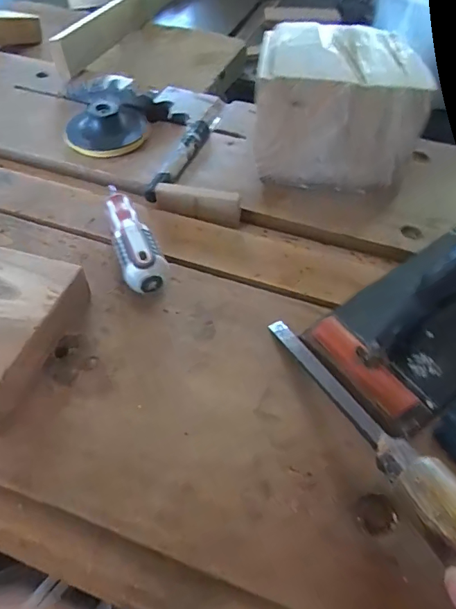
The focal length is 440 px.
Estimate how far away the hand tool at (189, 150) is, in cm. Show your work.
Opposite edges: (220, 98), (150, 202)
True span across the line of sight ≈ 13.3 cm
Apparent span = √((220 - 150)² + (202 - 98)²) = 125 px
Depth = focal length · true span / apparent span = 440 · 13.3 / 125 = 46.8 cm
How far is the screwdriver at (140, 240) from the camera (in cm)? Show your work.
Opposite edges: (108, 186), (160, 288)
True span across the line of sight ≈ 9.6 cm
Apparent span = √((160 - 108)² + (288 - 186)²) = 114 px
Depth = focal length · true span / apparent span = 440 · 9.6 / 114 = 37.1 cm
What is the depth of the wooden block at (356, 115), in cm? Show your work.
Opposite edges: (255, 86), (437, 86)
True span across the line of sight ≈ 18.6 cm
Apparent span = 437 - 255 = 182 px
Depth = focal length · true span / apparent span = 440 · 18.6 / 182 = 45.0 cm
